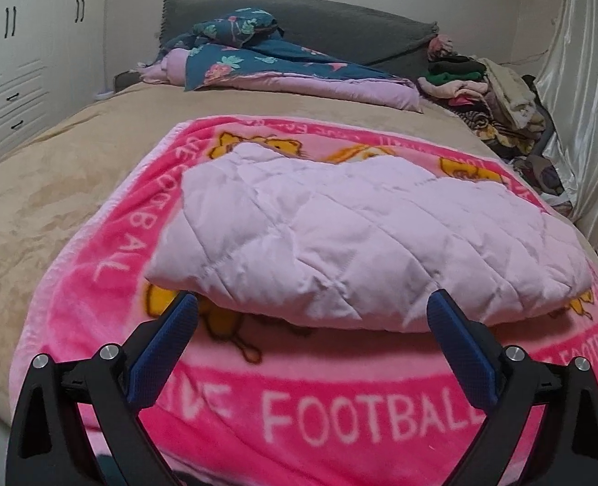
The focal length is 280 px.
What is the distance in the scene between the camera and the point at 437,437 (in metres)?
0.20

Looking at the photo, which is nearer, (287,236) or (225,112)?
(287,236)

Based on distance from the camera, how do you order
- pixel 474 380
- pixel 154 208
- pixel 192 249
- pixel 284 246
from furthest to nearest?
pixel 154 208 → pixel 284 246 → pixel 192 249 → pixel 474 380

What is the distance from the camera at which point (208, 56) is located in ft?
3.83

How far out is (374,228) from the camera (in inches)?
10.04

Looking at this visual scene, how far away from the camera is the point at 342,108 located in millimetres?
1090

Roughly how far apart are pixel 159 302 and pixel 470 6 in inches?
113.14

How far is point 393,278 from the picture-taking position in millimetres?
231

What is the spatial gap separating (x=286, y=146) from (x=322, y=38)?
160.7 cm

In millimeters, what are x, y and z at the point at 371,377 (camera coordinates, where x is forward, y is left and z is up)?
(248, -69, -135)

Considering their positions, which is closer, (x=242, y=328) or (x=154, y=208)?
(x=242, y=328)

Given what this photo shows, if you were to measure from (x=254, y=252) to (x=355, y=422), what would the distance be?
17.8 cm

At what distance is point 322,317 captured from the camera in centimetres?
23.4

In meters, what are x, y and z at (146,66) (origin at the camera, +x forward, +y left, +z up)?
(1.518, 1.134, 1.240)

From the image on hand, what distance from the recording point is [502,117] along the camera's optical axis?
1379mm

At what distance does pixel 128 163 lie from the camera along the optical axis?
0.54 m

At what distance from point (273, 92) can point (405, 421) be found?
134.1cm
